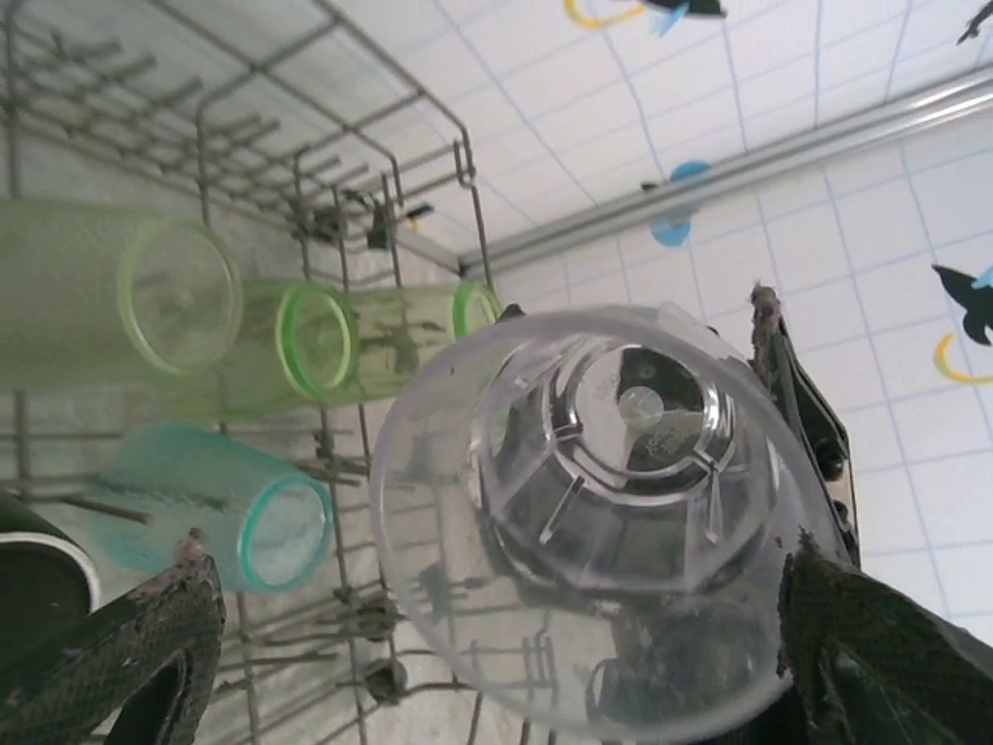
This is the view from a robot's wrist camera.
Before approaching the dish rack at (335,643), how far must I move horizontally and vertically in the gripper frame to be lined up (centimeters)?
11.9cm to the left, 30.7cm down
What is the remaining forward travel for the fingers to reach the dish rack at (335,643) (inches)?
Roughly 9.2in
